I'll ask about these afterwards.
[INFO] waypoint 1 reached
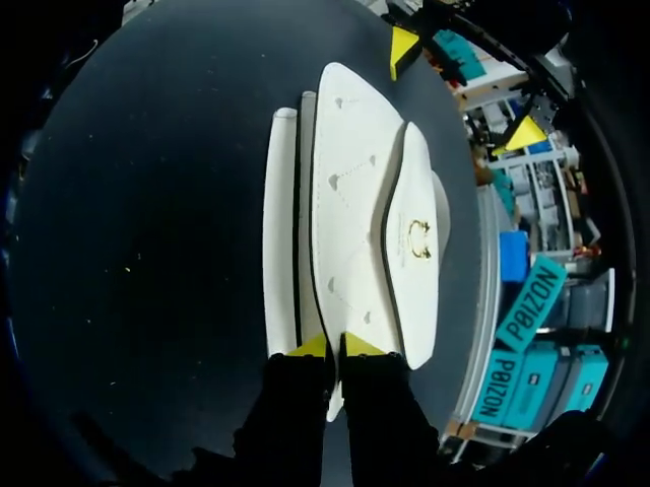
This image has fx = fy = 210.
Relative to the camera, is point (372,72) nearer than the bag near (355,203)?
No
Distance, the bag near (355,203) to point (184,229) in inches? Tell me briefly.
Roughly 3.8 inches in a straight line.
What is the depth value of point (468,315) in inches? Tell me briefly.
Depth: 14.0 inches.
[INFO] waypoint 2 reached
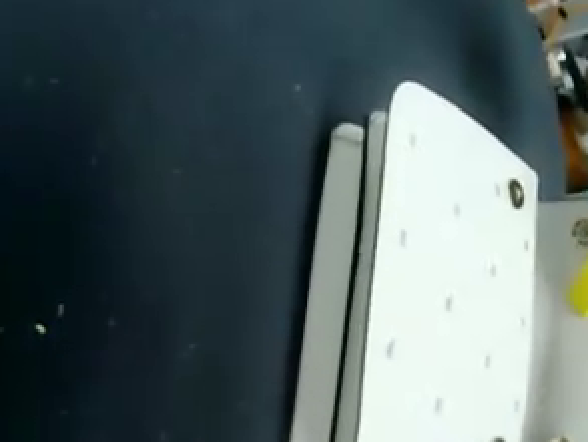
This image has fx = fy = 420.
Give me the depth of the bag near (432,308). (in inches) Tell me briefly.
It's about 7.1 inches away.
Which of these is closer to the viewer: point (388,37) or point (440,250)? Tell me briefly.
The nearer one is point (440,250).
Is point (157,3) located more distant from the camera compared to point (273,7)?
No
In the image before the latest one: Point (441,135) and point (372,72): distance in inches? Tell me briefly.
I get 7.3 inches.
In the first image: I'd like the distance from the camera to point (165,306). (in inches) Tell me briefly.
The depth is 3.5 inches.
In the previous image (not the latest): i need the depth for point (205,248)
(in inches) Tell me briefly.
About 4.1 inches from the camera.
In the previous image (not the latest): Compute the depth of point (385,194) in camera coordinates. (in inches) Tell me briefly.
The depth is 5.1 inches.
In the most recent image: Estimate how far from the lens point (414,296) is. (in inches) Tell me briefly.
It's 6.9 inches away.
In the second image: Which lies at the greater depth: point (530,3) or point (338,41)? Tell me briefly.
That's point (530,3).
